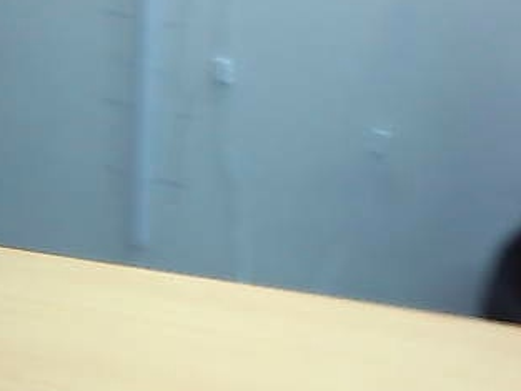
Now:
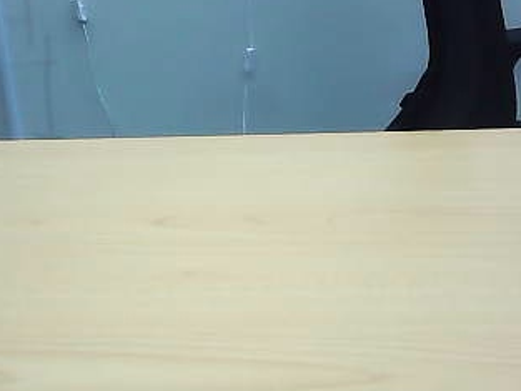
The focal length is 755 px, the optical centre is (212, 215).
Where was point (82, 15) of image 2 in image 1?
[227, 78]
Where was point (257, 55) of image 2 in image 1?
[388, 139]
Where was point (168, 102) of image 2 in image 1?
[293, 169]
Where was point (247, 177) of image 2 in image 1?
[398, 369]
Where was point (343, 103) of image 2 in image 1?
[468, 199]
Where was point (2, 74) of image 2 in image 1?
[141, 119]
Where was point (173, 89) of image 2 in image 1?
[300, 158]
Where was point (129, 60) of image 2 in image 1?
[262, 125]
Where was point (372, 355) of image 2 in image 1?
out of view
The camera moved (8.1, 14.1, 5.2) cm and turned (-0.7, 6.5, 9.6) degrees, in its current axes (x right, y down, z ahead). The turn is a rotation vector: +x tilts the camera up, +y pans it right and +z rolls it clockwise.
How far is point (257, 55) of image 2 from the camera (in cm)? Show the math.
Same point in image 1: (388, 139)
Lens distortion: small
Without the rotation = (388, 139) rotated by (0.7, -6.5, -9.6) degrees = (285, 110)
Disparity in y = 110 - 55 = 55 px
Pixels from centre = 110 - 215 = -105 px
Depth = (focal length * move down - pixels from centre * move ahead) / disparity = (755 * 14.1 - (-105) * 5.2) / 55 = (10645.5 - (-546)) / 55 = 11191.5 / 55 = 203.5 cm
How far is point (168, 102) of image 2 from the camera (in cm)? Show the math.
Same point in image 1: (293, 169)
Lens distortion: small
Without the rotation = (293, 169) rotated by (0.7, -6.5, -9.6) degrees = (198, 154)
Disparity in y = 154 - 102 = 52 px
Pixels from centre = 154 - 215 = -61 px
Depth = (focal length * move down - pixels from centre * move ahead) / disparity = (755 * 14.1 - (-61) * 5.2) / 52 = (10645.5 - (-317.2)) / 52 = 10962.7 / 52 = 210.8 cm
